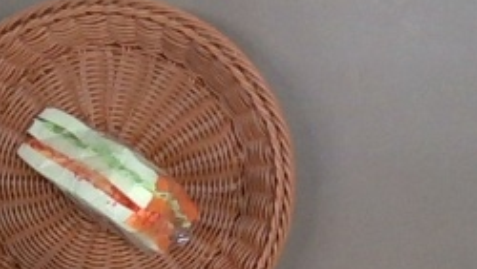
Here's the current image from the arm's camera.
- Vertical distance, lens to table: 61.6 cm
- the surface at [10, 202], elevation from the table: 1.6 cm
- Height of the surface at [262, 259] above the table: 4.7 cm
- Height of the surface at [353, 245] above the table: 0.0 cm
